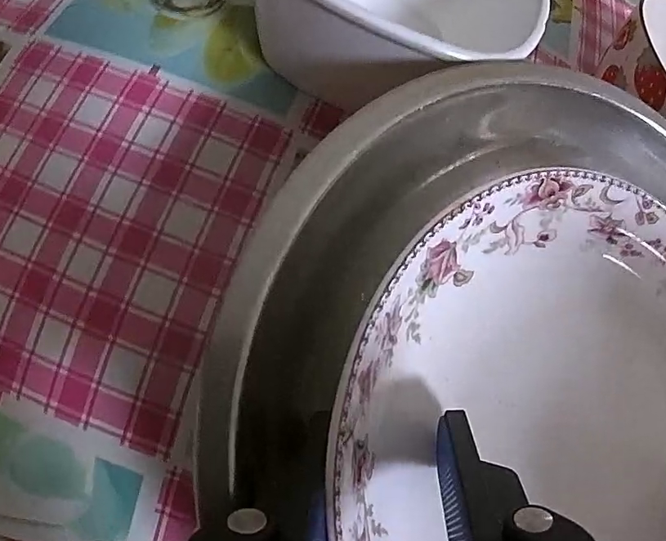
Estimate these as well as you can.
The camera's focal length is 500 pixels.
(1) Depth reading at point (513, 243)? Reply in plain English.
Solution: Along the camera's viewing axis, point (513, 243) is 14 centimetres out.
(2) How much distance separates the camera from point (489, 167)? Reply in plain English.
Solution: The z-distance from the camera to point (489, 167) is 13 centimetres.
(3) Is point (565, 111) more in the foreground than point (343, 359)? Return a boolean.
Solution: False
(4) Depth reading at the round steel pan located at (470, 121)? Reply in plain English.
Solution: Seen from the camera, the round steel pan located at (470, 121) lies at a depth of 13 centimetres.
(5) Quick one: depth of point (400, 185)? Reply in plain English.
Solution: The z-distance from the camera to point (400, 185) is 12 centimetres.
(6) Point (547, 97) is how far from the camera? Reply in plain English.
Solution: The depth of point (547, 97) is 14 centimetres.
